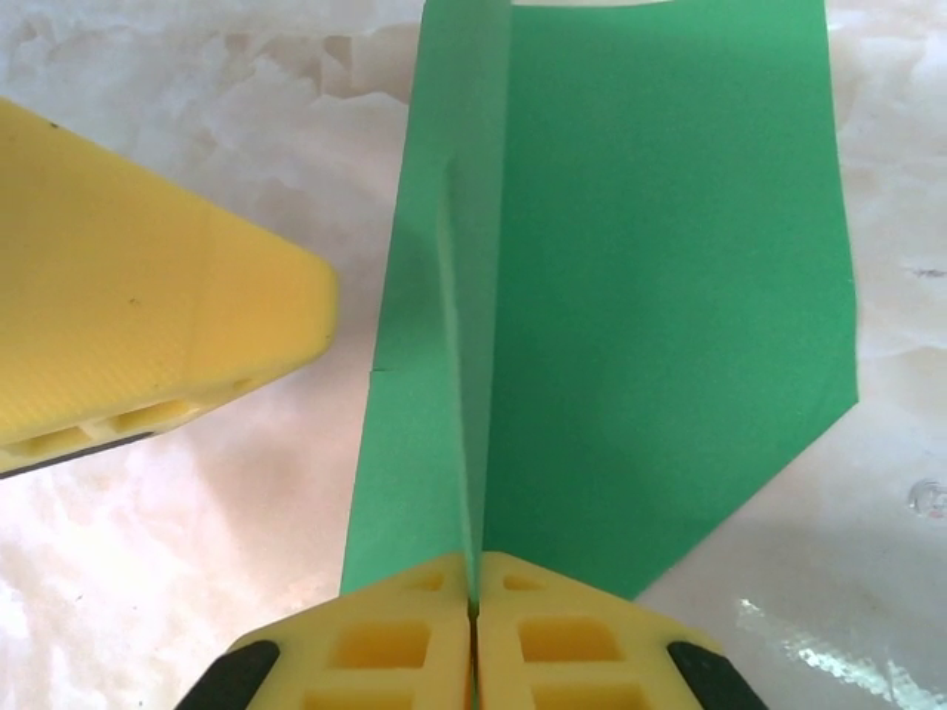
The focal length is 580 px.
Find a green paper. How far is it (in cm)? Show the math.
Position in the image: (672, 292)
Endpoints: (387, 290), (854, 302)
Apparent span = sqrt((854 - 387)**2 + (302 - 290)**2) = 467 px
Actual span ~ 9.7 cm
Depth = focal length * actual span / apparent span = 580 * 9.7 / 467 = 12.0 cm
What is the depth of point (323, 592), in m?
0.119
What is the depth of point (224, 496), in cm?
13.1
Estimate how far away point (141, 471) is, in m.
0.138
